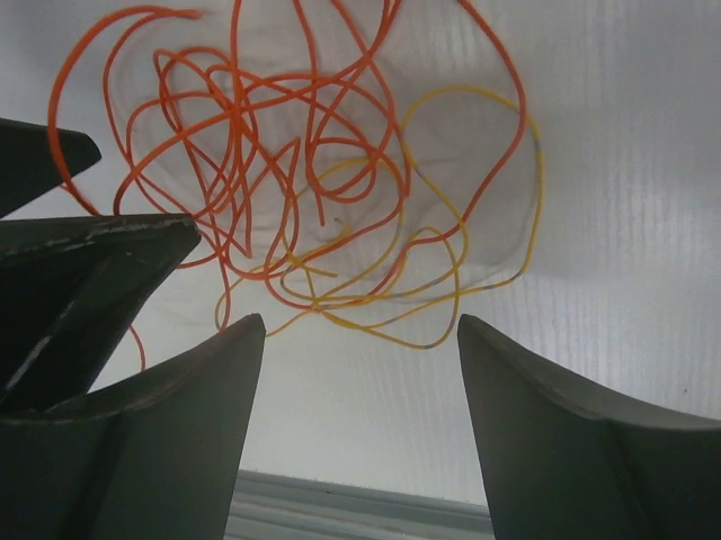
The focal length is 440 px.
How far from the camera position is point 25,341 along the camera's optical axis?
4.42 inches

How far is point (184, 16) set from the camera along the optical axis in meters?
0.166

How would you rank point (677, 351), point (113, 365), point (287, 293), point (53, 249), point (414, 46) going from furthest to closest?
1. point (113, 365)
2. point (287, 293)
3. point (677, 351)
4. point (414, 46)
5. point (53, 249)

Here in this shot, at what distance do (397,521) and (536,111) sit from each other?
9.78 inches

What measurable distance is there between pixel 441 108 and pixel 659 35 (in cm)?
6.5

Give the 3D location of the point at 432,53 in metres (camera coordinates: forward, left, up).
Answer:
(0.147, -0.022, 0.071)

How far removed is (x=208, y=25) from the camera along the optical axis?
0.541ft

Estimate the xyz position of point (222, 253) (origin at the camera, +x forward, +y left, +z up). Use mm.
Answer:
(212, 70, 5)

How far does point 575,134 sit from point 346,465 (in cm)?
21.5

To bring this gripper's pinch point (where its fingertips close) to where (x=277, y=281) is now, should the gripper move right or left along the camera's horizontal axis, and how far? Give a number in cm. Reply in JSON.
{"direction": "left", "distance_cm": 4.1}

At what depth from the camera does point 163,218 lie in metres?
0.139

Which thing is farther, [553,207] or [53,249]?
[553,207]

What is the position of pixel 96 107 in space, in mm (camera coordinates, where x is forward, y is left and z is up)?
(196, 122, 70)

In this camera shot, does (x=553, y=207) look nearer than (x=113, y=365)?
Yes

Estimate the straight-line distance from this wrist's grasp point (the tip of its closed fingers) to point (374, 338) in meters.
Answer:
0.062

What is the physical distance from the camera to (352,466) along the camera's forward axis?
0.848 ft

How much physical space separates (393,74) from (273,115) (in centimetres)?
5.1

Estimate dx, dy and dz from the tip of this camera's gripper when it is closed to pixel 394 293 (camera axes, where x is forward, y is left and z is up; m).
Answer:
(0.044, -0.014, 0.005)

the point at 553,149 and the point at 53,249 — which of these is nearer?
the point at 53,249

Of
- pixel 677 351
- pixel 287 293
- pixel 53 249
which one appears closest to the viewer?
pixel 53 249

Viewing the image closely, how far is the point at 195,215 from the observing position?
0.206 meters

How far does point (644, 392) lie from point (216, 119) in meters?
0.211

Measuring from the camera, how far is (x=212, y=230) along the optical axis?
20.7 cm

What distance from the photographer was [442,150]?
0.526ft

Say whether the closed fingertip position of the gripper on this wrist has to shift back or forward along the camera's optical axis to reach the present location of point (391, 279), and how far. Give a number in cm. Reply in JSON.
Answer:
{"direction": "forward", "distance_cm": 4.2}

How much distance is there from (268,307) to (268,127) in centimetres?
8.8

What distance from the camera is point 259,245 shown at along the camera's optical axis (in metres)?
0.203
